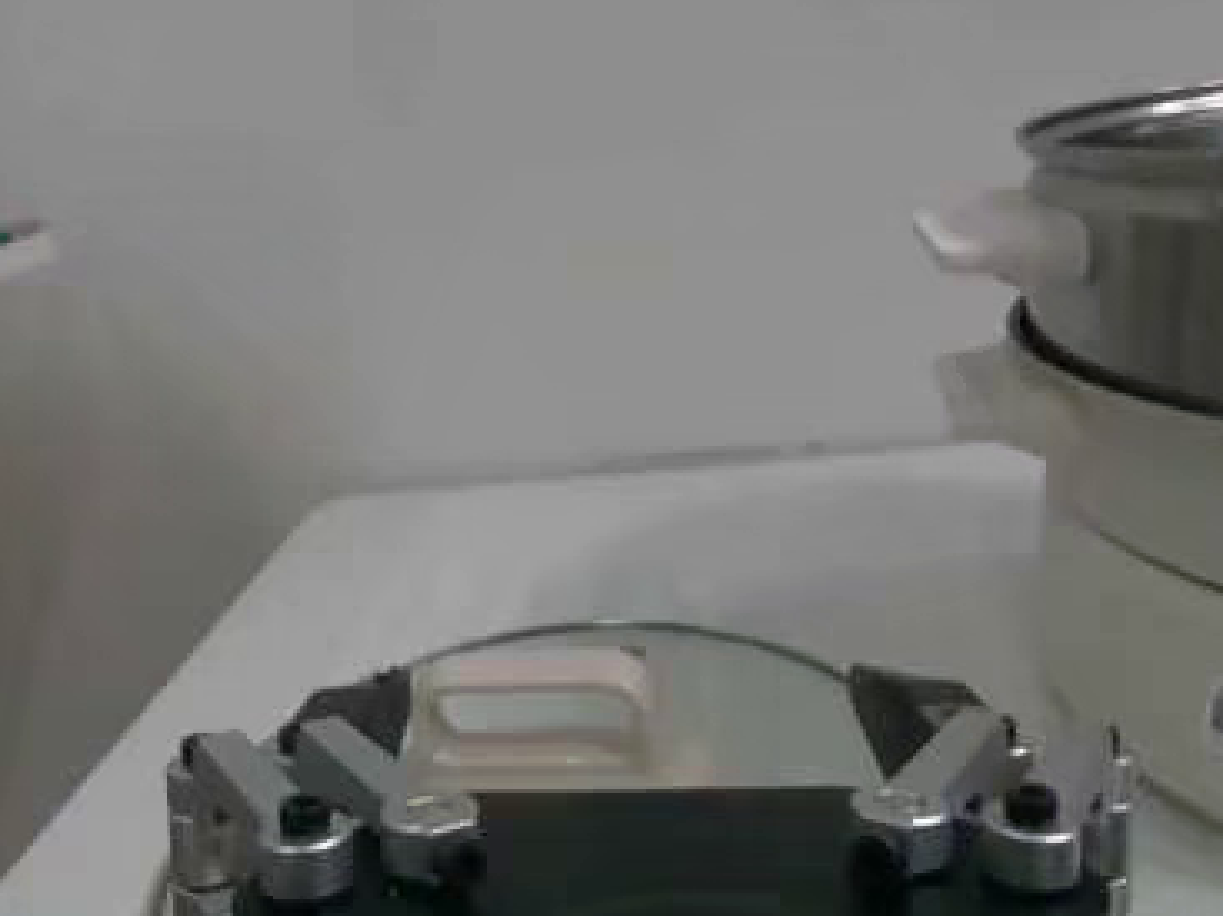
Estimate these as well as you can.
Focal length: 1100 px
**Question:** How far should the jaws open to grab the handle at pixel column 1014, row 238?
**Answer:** 5 centimetres

